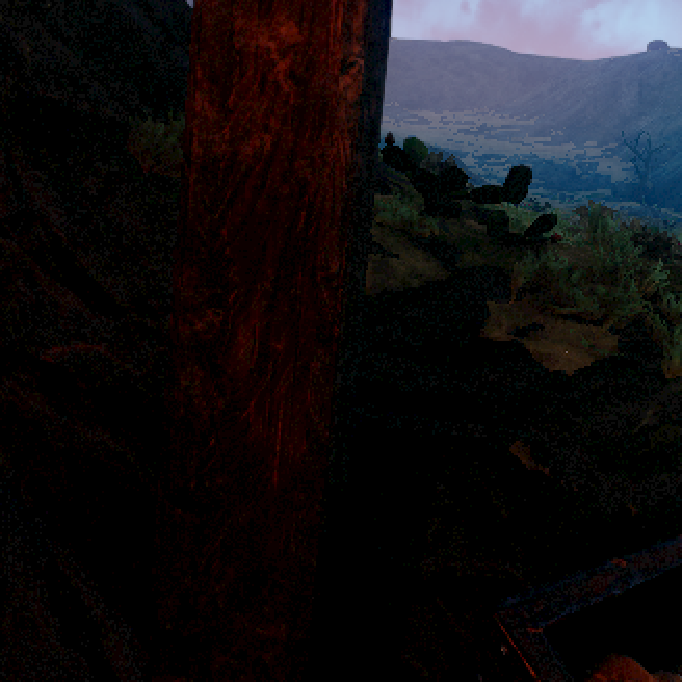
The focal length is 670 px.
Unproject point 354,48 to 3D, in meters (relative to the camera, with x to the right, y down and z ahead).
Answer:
(0.02, -0.41, 0.91)

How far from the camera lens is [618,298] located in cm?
322

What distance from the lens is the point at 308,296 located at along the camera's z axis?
99 centimetres

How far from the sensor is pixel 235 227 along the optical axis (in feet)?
3.26

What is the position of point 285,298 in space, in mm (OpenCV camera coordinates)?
(-73, -67, 996)

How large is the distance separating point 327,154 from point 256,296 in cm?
23

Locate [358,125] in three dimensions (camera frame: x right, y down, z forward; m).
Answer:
(0.03, -0.31, 0.95)

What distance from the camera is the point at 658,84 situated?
71785 millimetres

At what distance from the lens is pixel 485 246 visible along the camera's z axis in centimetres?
390

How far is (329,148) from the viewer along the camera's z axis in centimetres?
94

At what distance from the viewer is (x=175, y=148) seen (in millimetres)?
3313

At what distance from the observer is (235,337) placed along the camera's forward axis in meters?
1.03

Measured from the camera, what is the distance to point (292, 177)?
0.96 metres
